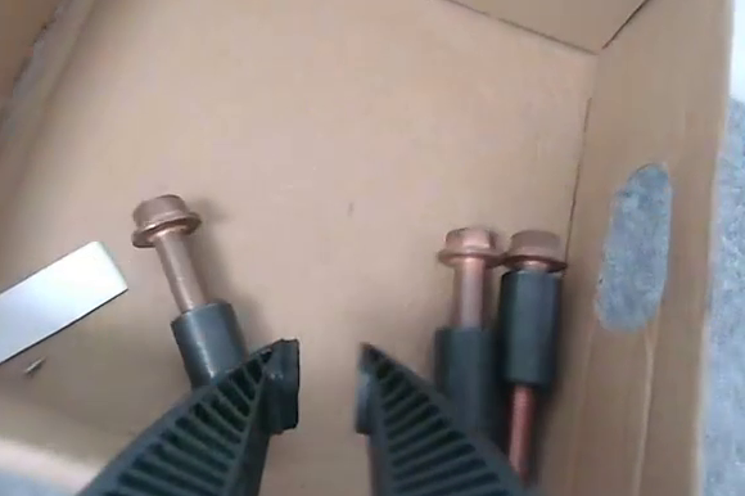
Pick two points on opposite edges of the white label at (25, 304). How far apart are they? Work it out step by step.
Physical span ≈ 1.8 cm
Opposite edges: (15, 285), (45, 339)
Apparent span = sqrt((45 - 15)^2 + (339 - 285)^2) = 62 px
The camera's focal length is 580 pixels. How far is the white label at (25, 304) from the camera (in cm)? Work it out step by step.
Distance from the camera = focal length * physical span / apparent span = 580 * 1.8 / 62 = 16.8 cm
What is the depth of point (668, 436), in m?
0.13
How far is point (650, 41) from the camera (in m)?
0.19
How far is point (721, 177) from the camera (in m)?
0.14
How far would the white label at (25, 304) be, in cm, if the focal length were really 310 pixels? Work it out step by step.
Distance from the camera = focal length * physical span / apparent span = 310 * 1.8 / 62 = 9.0 cm
